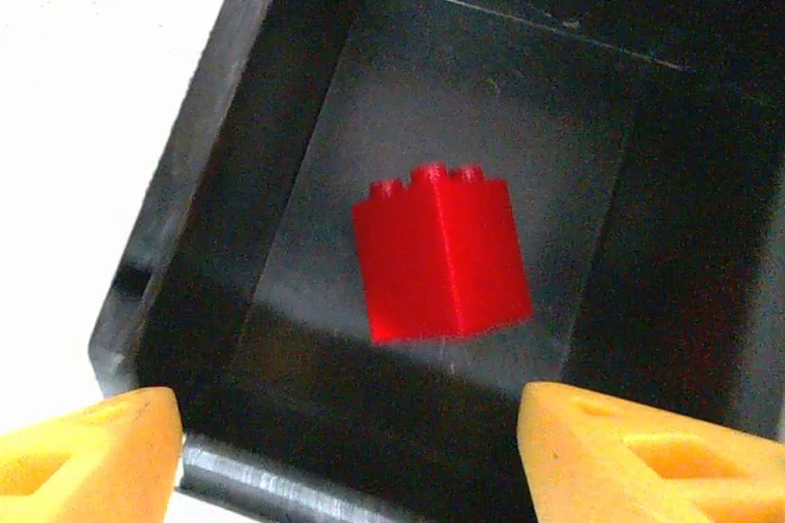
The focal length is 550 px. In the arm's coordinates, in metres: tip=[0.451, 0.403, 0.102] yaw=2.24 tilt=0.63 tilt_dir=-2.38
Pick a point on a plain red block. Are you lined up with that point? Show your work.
Plain red block: at (440, 256)
Spot straight below the gripper: (364, 366)
Error right in the picture ≈ 0.021 m
Error up in the picture ≈ 0.030 m
Picture right, in the arm's axes = (cos(yaw), sin(yaw)) = (cos(2.24), sin(2.24)) = (-0.620, 0.784)
Picture up, in the arm's axes = (-sin(yaw), cos(yaw)) = (-0.784, -0.620)
Move = error right × picture right + error up × picture up = 0.021 × (-0.620, 0.784) + 0.030 × (-0.784, -0.620) = (-0.037, -0.002) m
Goal = tip + move = (0.451, 0.403) + (-0.037, -0.002) = (0.414, 0.401) m
Length of the move = √((-0.037)² + (-0.002)²) = 0.037 m
Lined up (within 0.02 m)? 0.037 ≥ 0.02, so no
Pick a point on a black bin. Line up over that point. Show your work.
Black bin: at (567, 31)
Spot straight below the gripper: (364, 366)
Error right in the picture ≈ 0.070 m
Error up in the picture ≈ 0.106 m
Picture right, in the arm's axes = (cos(yaw), sin(yaw)) = (cos(2.24), sin(2.24)) = (-0.620, 0.784)
Picture up, in the arm's axes = (-sin(yaw), cos(yaw)) = (-0.784, -0.620)
Move = error right × picture right + error up × picture up = 0.070 × (-0.620, 0.784) + 0.106 × (-0.784, -0.620) = (-0.127, -0.011) m
Goal = tip + move = (0.451, 0.403) + (-0.127, -0.011) = (0.324, 0.392) m
Length of the move = √((-0.127)² + (-0.011)²) = 0.127 m
Lined up to begin with (within 0.02 m)? 0.127 ≥ 0.02, so no
